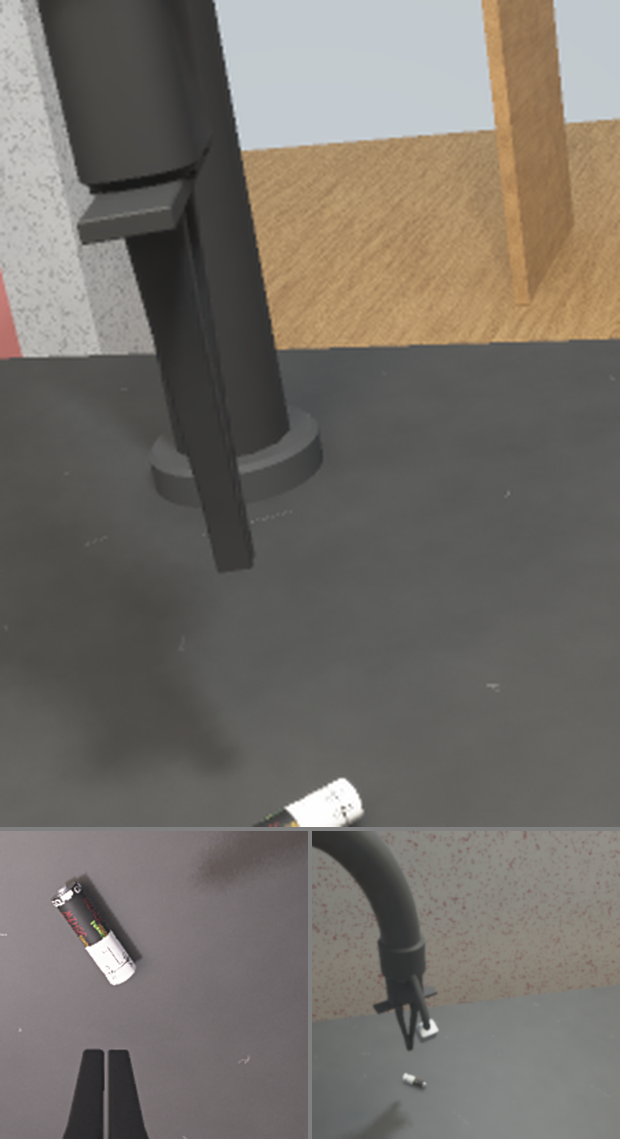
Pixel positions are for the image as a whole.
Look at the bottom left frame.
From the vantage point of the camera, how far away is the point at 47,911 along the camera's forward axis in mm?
198

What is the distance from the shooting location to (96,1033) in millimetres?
231

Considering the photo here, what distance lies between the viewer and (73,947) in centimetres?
20.7

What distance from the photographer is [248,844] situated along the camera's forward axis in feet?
0.63

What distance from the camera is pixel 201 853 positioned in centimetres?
19.1

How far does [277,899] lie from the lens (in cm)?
20.4

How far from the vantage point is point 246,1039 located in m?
0.24

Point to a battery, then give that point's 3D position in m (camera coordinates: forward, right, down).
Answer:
(94, 932), at (0.190, -0.027, -0.024)
